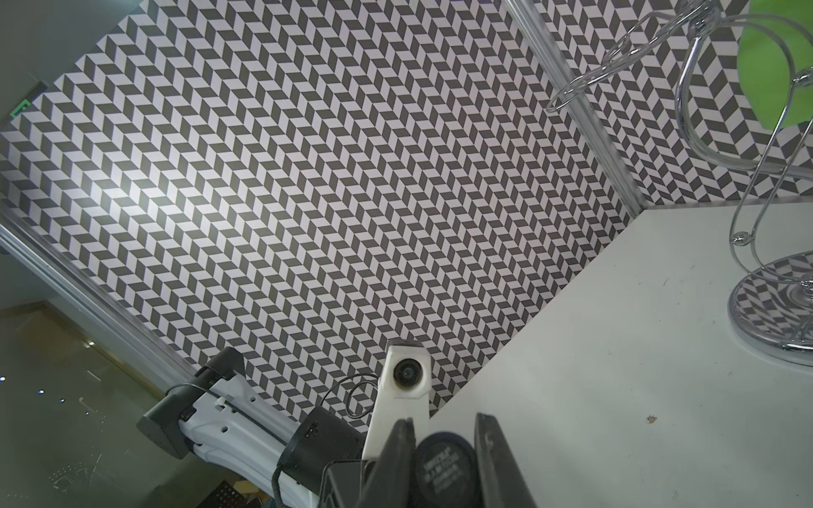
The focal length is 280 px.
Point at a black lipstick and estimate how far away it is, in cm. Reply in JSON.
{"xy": [443, 472], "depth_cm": 7.0}
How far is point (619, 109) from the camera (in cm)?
56.8
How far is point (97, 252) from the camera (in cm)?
51.5
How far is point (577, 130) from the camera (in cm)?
65.1
